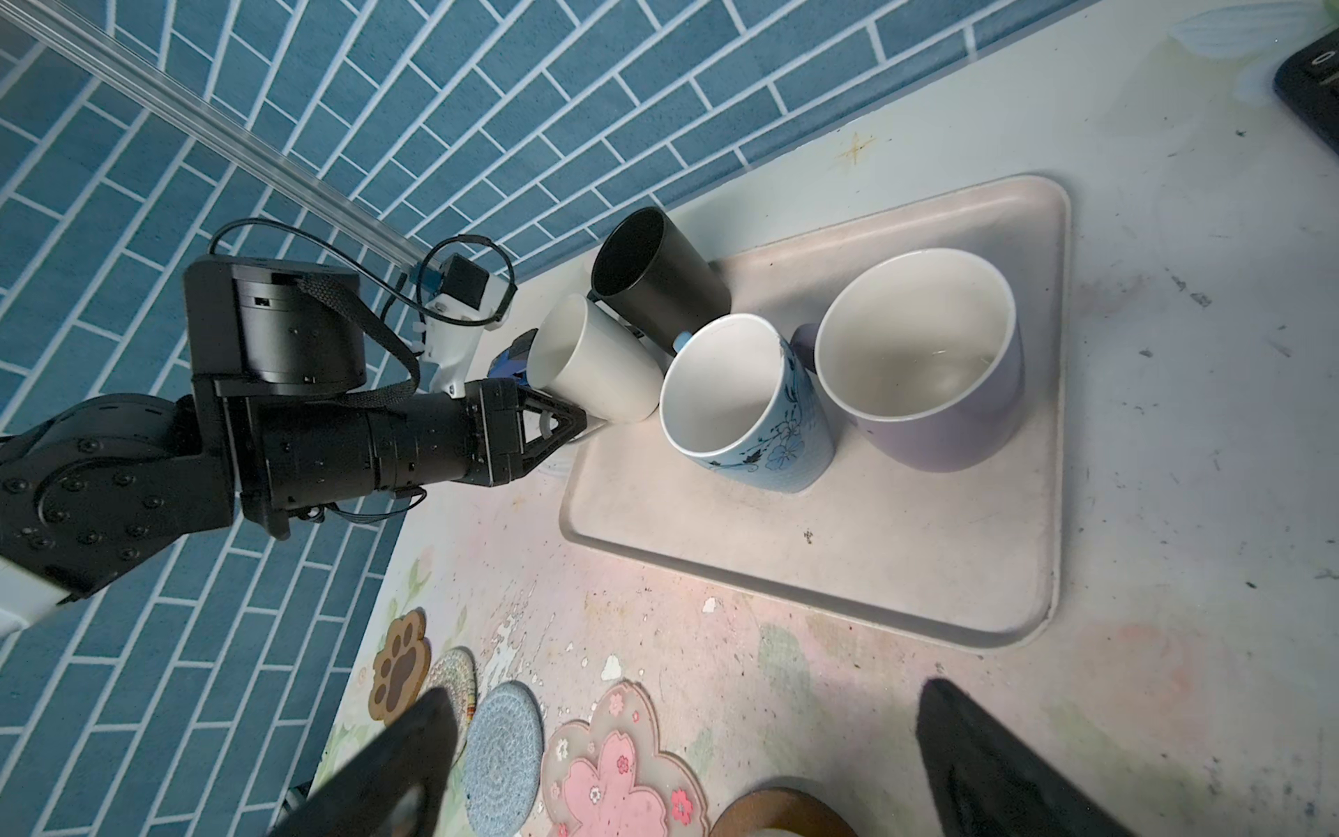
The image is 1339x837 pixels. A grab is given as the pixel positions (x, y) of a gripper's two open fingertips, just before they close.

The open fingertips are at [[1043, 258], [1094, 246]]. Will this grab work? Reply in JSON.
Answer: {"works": true}

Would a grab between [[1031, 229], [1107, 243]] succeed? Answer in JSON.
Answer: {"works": false, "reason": "off_balance"}

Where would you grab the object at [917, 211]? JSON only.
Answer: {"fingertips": [[1027, 218], [1072, 179]]}

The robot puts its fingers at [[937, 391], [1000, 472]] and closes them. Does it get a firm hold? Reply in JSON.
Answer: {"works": true}

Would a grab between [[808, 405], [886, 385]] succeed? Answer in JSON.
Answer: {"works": false, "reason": "blocked"}

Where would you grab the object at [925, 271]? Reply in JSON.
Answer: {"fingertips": [[928, 400], [953, 483]]}

